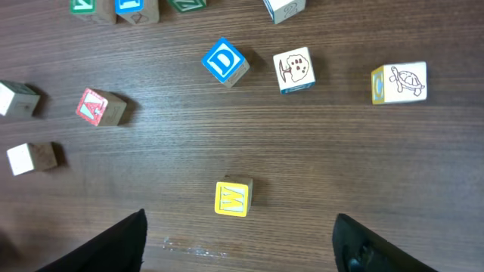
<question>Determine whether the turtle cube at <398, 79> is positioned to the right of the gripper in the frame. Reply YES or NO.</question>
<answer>YES</answer>
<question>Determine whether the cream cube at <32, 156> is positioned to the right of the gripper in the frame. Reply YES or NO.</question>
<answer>NO</answer>
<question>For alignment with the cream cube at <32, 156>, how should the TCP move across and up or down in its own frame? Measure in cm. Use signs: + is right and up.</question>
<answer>(-22.8, -6.0)</answer>
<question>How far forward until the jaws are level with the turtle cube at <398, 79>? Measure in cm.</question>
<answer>12.2</answer>
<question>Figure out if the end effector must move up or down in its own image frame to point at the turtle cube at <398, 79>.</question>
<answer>up</answer>
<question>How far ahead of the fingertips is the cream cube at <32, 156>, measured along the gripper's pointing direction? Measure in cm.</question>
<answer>16.0</answer>
